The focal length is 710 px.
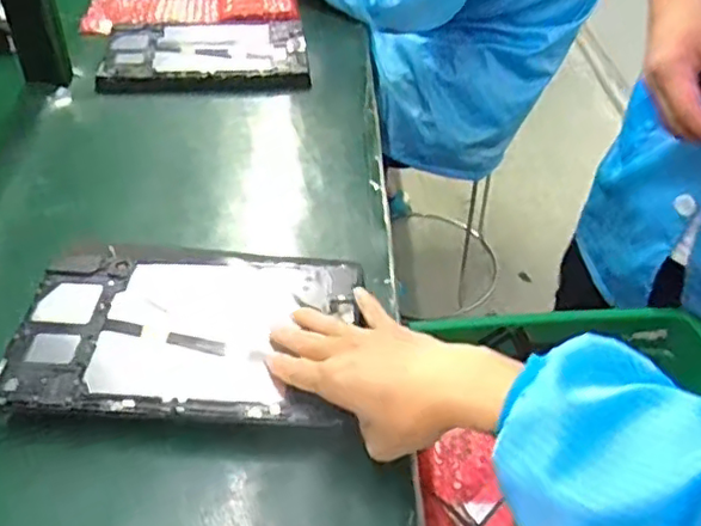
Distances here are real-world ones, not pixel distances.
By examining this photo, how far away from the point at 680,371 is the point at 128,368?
0.573 m

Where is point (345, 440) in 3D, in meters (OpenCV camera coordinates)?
(-0.003, 0.114, 0.456)

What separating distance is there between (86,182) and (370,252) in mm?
283

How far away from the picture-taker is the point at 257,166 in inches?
28.27

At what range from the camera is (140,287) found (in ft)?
1.780

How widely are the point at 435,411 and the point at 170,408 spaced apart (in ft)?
0.578

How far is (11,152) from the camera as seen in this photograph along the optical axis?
2.304ft

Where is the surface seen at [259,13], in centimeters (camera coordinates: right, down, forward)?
(-11.7, -32.0, 91.0)

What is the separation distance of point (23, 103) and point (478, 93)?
2.168 feet

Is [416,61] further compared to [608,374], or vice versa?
[416,61]

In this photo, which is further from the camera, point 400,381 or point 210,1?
point 210,1

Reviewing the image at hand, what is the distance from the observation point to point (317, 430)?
45.8 centimetres

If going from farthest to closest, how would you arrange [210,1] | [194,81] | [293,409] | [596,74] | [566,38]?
[596,74], [566,38], [210,1], [194,81], [293,409]

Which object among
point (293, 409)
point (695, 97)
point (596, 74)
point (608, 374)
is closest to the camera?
point (608, 374)

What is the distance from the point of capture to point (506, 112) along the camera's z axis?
113.3 centimetres

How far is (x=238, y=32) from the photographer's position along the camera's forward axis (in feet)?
2.931

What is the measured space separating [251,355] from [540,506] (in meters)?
0.228

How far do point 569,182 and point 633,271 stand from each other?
39.61 inches

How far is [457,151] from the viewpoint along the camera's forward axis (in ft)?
3.764

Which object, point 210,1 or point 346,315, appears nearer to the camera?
point 346,315

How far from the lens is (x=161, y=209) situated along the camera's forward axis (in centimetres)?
65.1

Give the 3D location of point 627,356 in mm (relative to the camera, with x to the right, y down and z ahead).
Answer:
(150, 51, 383)

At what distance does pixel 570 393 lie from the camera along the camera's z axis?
0.352 meters
